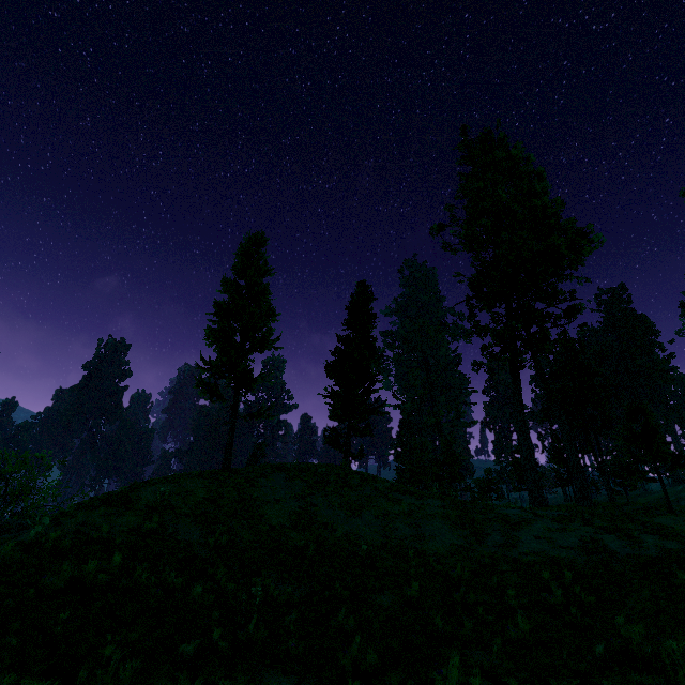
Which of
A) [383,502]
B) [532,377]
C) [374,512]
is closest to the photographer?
[374,512]

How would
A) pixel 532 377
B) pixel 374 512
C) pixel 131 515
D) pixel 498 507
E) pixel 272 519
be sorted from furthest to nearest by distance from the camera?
pixel 532 377
pixel 498 507
pixel 374 512
pixel 272 519
pixel 131 515

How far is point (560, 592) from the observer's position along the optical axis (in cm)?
920

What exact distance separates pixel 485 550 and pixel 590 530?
18.4ft

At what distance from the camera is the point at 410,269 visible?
250 ft

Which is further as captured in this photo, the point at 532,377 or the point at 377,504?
the point at 532,377

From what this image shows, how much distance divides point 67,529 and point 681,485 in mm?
70106

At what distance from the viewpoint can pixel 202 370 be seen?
21.1 meters

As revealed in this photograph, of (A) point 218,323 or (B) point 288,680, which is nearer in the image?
(B) point 288,680

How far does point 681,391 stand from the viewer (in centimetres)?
7356

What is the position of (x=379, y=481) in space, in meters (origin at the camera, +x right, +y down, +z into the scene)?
(2.22, 8.34, 20.61)

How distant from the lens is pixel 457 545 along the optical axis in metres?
13.5

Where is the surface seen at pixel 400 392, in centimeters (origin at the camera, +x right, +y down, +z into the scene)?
(1316, 1123, 7725)

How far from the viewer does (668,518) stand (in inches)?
677

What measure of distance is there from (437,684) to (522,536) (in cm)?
1186

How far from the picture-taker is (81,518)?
11.8 metres

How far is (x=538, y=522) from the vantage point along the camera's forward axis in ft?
52.4

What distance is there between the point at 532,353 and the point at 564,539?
1936cm

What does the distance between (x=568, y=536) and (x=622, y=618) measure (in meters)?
8.07

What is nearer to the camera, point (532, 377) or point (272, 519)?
point (272, 519)

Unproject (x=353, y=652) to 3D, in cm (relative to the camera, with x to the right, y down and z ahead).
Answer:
(18, 491, 542)

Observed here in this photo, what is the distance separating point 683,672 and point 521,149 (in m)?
43.1

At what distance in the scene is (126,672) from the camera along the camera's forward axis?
13.7ft
